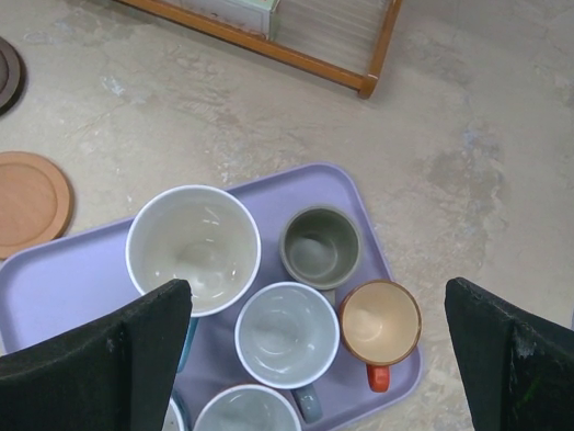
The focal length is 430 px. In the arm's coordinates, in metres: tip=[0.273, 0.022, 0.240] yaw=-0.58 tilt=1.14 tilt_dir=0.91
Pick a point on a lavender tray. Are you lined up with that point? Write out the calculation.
Lavender tray: pixel (58, 284)
Spot straight below the gripper: (275, 319)
Error right in the picture ≈ -0.173 m
Error up in the picture ≈ 0.027 m
Picture right, in the arm's axes = (cos(yaw), sin(yaw)) = (cos(-0.58), sin(-0.58)) = (0.836, -0.548)
Picture up, in the arm's axes = (-sin(yaw), cos(yaw)) = (0.548, 0.836)
Move = error right * picture right + error up * picture up = -0.173 * (0.836, -0.548) + 0.027 * (0.548, 0.836) = (-0.130, 0.117) m
Target = tip + move = (0.273, 0.022) + (-0.130, 0.117) = (0.143, 0.139) m
Length of the move = sqrt((-0.130)^2 + 0.117^2) = 0.175 m
Lined up (within 0.02 m)? 0.175 >= 0.02, so no
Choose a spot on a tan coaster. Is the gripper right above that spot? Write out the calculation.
Tan coaster: pixel (18, 196)
Spot straight below the gripper: (275, 319)
Error right in the picture ≈ -0.212 m
Error up in the picture ≈ 0.097 m
Picture right, in the arm's axes = (cos(yaw), sin(yaw)) = (cos(-0.58), sin(-0.58)) = (0.836, -0.548)
Picture up, in the arm's axes = (-sin(yaw), cos(yaw)) = (0.548, 0.836)
Move = error right * picture right + error up * picture up = -0.212 * (0.836, -0.548) + 0.097 * (0.548, 0.836) = (-0.124, 0.197) m
Target = tip + move = (0.273, 0.022) + (-0.124, 0.197) = (0.149, 0.219) m
Length of the move = sqrt((-0.124)^2 + 0.197^2) = 0.233 m
Lined up (within 0.02 m)? 0.233 >= 0.02, so no
